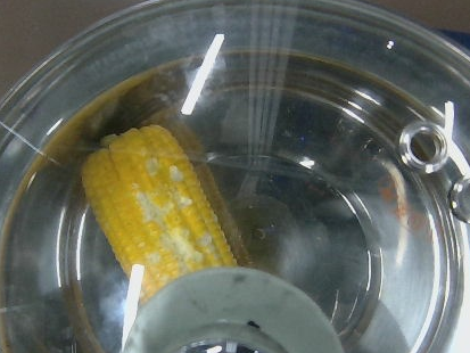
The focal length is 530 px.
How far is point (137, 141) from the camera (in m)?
0.24
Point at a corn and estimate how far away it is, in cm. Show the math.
Location: (151, 206)
Edge pixels: (104, 233), (201, 187)
Apparent span = √((201 - 104)² + (233 - 187)²) = 107 px
True span ≈ 4.9 cm
Distance from the camera = focal length × true span / apparent span = 530 × 4.9 / 107 = 24.3 cm
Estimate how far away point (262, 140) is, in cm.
26.9
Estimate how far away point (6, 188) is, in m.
0.21
